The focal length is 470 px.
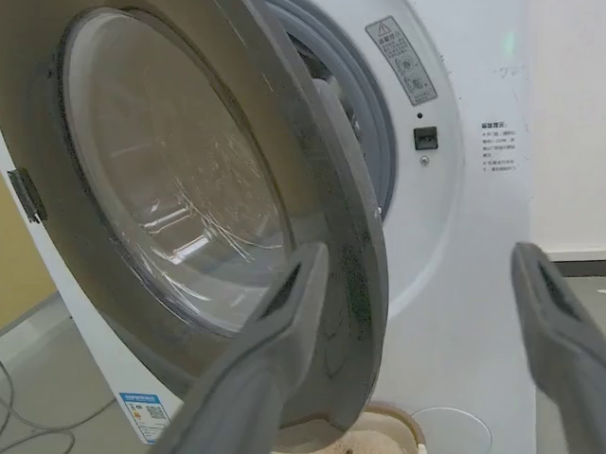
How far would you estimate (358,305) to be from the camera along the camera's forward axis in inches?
10.47

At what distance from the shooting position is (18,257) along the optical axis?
124.6 cm

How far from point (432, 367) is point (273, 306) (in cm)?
48.4

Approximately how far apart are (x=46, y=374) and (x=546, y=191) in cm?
116.0

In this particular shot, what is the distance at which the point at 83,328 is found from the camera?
71.6 cm

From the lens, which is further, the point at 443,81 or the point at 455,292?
the point at 455,292

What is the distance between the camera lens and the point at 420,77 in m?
0.41

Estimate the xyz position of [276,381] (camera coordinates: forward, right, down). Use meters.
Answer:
(0.084, -0.005, 0.027)

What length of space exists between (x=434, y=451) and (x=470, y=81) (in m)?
0.48

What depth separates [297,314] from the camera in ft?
0.31

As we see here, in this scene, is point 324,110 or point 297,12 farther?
point 297,12

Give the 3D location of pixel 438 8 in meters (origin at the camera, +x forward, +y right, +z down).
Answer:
(0.364, 0.109, -0.179)

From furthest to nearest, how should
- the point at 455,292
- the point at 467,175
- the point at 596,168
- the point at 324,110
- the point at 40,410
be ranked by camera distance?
the point at 40,410 → the point at 596,168 → the point at 455,292 → the point at 467,175 → the point at 324,110

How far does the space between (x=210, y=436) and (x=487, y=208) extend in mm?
400

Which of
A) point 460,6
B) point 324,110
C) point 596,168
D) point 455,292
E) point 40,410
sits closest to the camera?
point 324,110

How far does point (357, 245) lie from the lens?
0.827 ft

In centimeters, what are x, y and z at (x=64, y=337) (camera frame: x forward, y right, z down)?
(129.2, -58.1, 27.6)

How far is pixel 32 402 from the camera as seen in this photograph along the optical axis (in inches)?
41.83

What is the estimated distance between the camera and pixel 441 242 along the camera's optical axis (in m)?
0.47

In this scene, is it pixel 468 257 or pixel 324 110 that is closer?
pixel 324 110

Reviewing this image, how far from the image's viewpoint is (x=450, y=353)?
0.51m

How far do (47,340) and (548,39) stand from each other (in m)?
1.34
